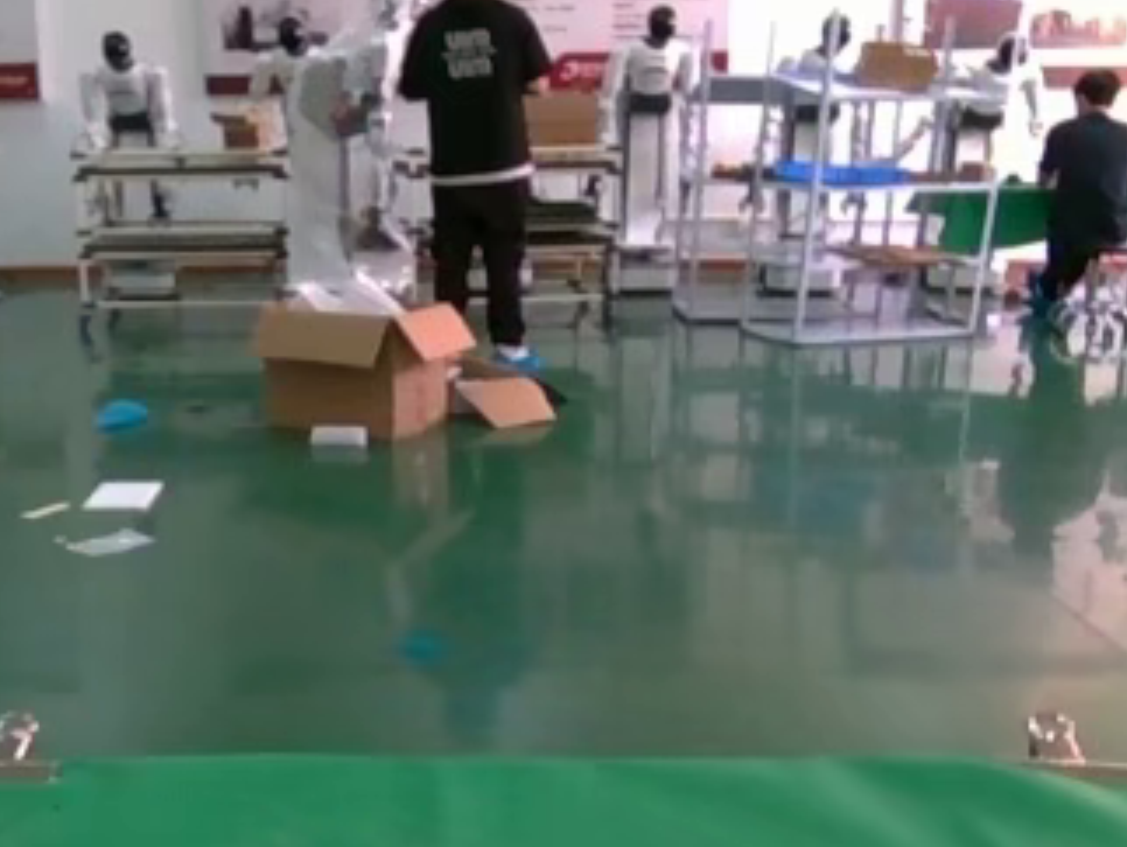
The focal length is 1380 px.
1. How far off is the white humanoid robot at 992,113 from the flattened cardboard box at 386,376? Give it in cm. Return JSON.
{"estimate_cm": 396.1}
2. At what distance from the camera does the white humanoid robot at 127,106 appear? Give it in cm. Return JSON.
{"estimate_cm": 723.8}
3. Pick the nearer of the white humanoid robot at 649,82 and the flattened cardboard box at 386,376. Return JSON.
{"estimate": "flattened cardboard box"}
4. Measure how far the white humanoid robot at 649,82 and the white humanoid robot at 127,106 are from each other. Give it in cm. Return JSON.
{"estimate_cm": 271.3}
